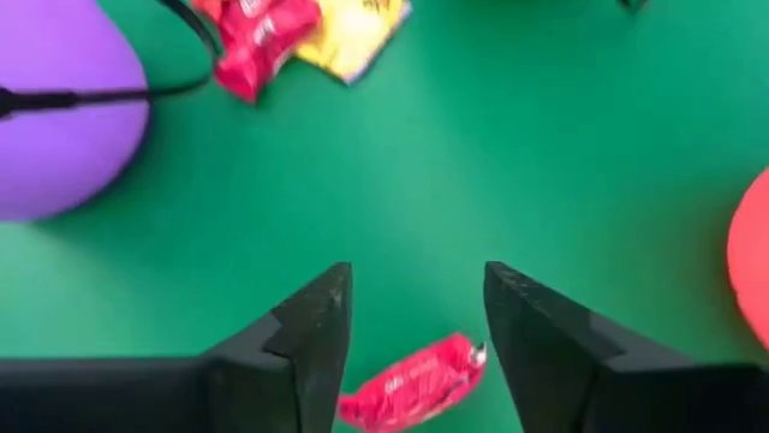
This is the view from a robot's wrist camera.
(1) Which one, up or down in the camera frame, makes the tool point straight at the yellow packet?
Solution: Up.
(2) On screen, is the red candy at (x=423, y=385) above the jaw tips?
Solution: No.
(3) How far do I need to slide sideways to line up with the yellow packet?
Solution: Left: 26 mm.
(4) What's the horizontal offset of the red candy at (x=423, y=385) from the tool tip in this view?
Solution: Right: 11 mm.
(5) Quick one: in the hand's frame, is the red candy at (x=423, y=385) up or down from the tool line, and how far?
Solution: Down: 100 mm.
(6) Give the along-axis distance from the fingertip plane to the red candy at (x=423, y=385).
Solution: 64 mm.
